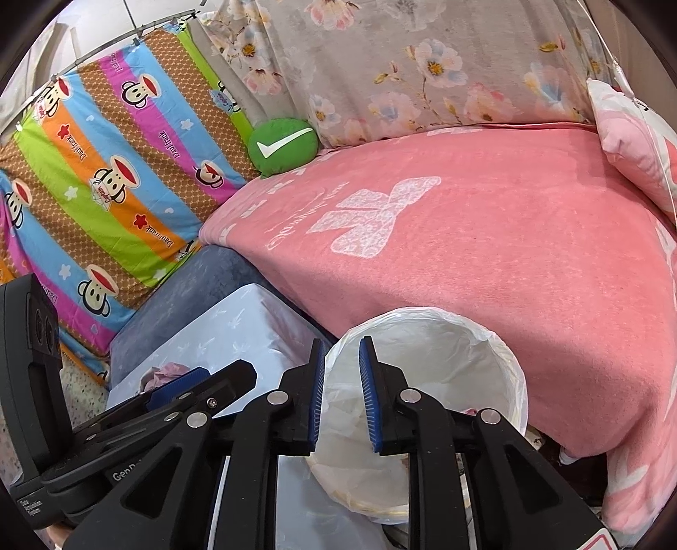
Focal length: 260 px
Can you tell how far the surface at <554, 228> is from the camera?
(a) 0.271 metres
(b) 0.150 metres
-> a
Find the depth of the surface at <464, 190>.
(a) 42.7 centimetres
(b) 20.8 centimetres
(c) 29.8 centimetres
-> a
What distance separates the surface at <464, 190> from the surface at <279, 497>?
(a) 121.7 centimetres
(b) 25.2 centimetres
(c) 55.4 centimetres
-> c
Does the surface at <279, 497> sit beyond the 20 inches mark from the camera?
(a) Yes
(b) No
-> b
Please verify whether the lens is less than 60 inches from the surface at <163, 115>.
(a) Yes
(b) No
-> a
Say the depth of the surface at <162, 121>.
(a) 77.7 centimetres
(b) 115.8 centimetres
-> a
